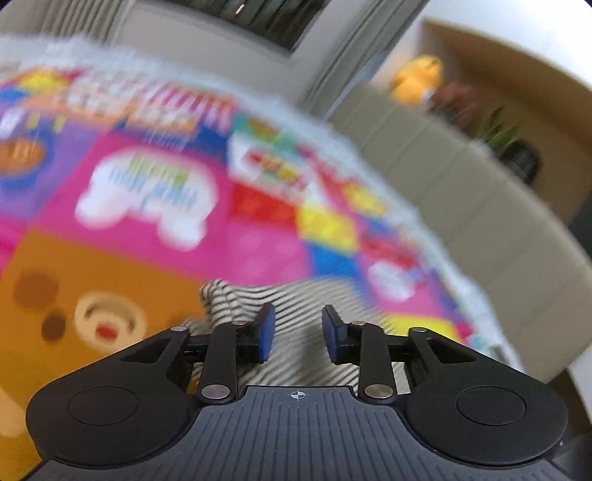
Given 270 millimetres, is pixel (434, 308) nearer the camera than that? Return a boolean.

False

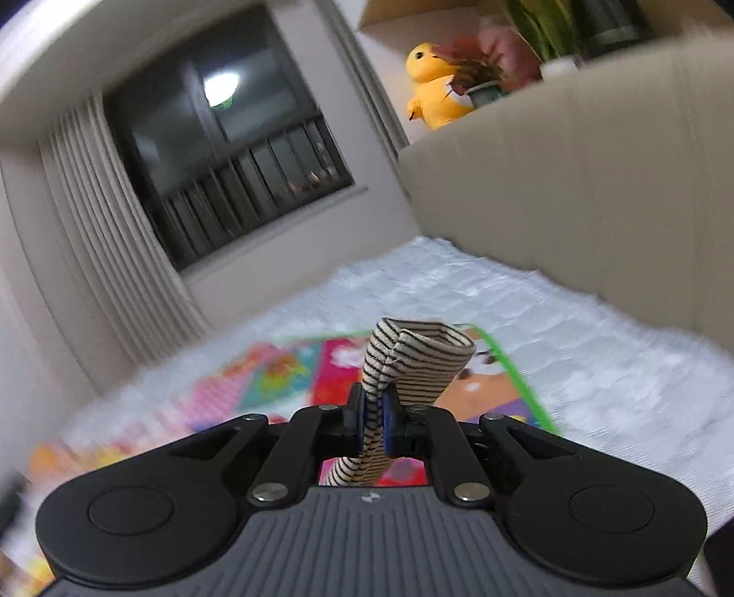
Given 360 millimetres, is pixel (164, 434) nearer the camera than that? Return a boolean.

False

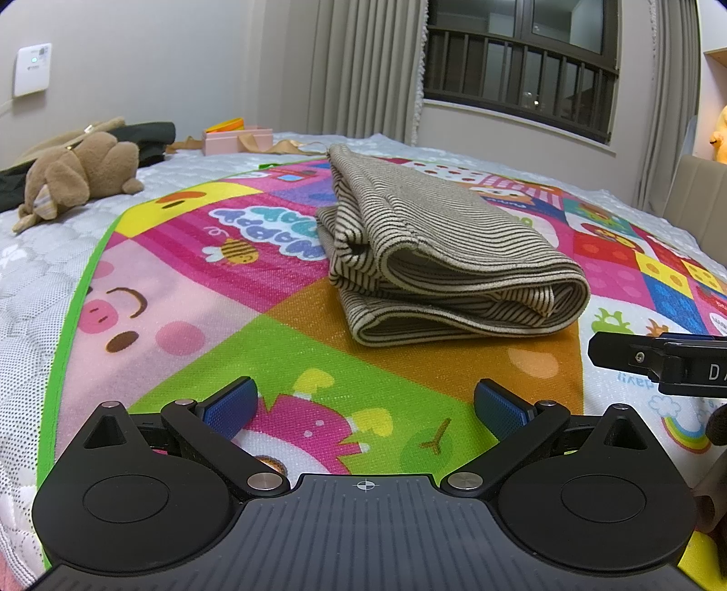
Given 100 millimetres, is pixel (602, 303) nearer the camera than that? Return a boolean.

False

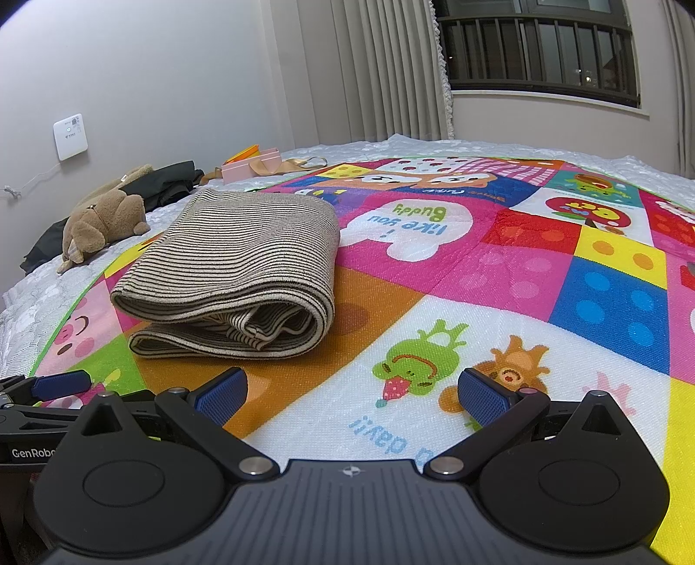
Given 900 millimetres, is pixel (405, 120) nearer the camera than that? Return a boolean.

False

